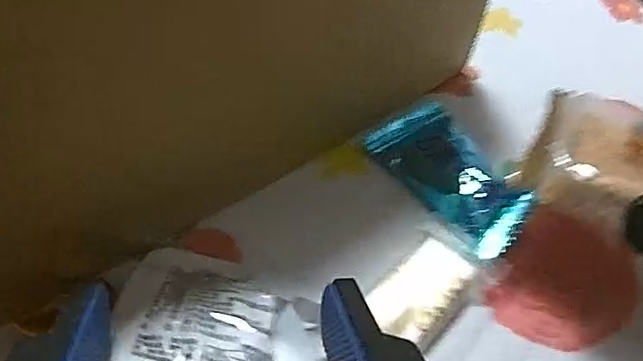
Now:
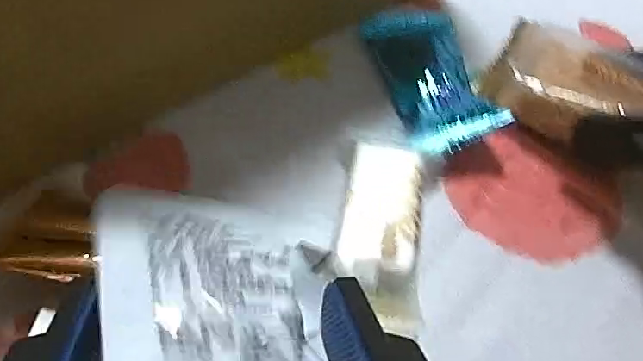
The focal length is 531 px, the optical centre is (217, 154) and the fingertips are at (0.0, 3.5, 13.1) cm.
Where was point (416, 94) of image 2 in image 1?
[453, 197]
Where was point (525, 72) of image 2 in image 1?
[564, 155]
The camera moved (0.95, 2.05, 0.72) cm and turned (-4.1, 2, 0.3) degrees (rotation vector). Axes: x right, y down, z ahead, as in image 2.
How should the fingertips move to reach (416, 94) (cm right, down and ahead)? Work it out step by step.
Same point in image 1: (453, 197)
Lens distortion: too large to triangulate
Depth by eye ≈ 16.6 cm
Right of the camera ≈ 6.6 cm
Down from the camera ≈ -2.0 cm
From the fingertips = (right, down, depth) - fingertips = (6.6, -2.0, 16.6) - (0.0, 3.5, 13.1) = (6.6, -5.5, 3.5) cm
Between the fingers? no
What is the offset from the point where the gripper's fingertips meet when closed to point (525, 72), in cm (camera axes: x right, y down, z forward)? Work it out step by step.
Same point in image 1: (564, 155)
Lens distortion: too large to triangulate
Depth by eye ≈ 15.8 cm
Right of the camera ≈ 10.5 cm
Down from the camera ≈ -2.8 cm
From the fingertips = (right, down, depth) - fingertips = (10.5, -2.8, 15.8) - (0.0, 3.5, 13.1) = (10.5, -6.3, 2.7) cm
Between the fingers? no
